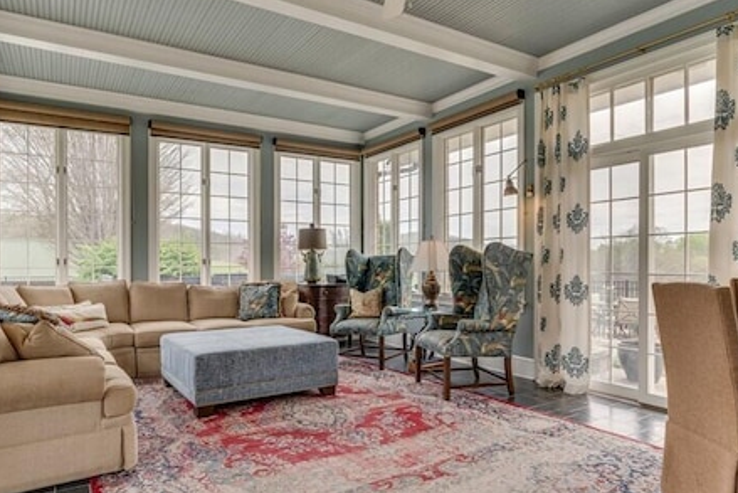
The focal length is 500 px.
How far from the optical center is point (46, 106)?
501 centimetres

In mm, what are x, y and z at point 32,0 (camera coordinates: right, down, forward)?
(-2291, -1663, 3432)

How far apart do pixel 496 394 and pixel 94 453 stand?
2.85 m

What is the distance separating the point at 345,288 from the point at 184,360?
116 inches

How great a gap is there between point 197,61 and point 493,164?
2916 mm

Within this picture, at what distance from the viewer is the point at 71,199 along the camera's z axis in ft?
16.9

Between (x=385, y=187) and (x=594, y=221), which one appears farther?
(x=385, y=187)

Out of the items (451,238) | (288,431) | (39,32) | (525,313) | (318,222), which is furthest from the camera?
(318,222)

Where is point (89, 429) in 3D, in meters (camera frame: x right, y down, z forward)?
(-1.37, 0.90, 2.37)

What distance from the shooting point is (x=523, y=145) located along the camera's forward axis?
4.65m

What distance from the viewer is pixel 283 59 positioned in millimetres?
4548

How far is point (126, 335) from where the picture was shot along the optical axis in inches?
172

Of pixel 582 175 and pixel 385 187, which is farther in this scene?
pixel 385 187

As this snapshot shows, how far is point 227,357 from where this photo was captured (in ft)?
11.1

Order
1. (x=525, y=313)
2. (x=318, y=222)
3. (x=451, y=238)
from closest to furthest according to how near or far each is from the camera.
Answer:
(x=525, y=313), (x=451, y=238), (x=318, y=222)

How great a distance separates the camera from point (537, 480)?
2373 millimetres

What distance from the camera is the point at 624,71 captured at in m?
3.88

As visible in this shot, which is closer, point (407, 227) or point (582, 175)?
point (582, 175)

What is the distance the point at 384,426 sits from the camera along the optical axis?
10.3 ft

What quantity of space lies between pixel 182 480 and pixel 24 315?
1.19 metres

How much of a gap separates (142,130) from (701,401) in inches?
218

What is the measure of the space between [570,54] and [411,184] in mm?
2398

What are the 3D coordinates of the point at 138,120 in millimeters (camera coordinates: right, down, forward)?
(-2542, -1379, 5510)
